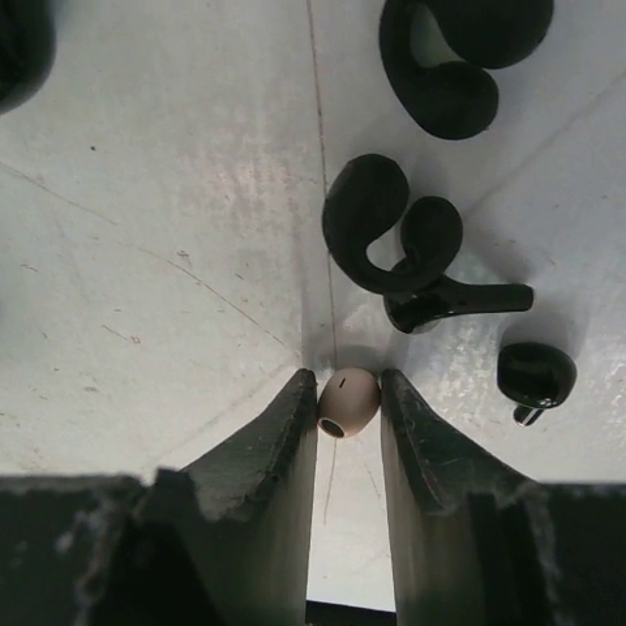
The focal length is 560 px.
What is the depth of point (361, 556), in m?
0.236
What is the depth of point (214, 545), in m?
0.050
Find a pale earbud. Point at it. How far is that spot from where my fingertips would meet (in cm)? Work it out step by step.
Where the fingertips would meet: at (347, 381), depth ≈ 14.9 cm
Pale earbud: at (348, 403), depth ≈ 14.0 cm
Forward = object depth - fingertip depth = 14.0 - 14.9 = -0.9 cm
Right of the fingertips ≈ 0.0 cm
Down from the fingertips ≈ 0.4 cm
Straight-line distance = √(forward² + right² + down²) = √((-0.9)² + 0.0² + 0.4²) = 1.0 cm
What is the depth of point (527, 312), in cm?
12.6
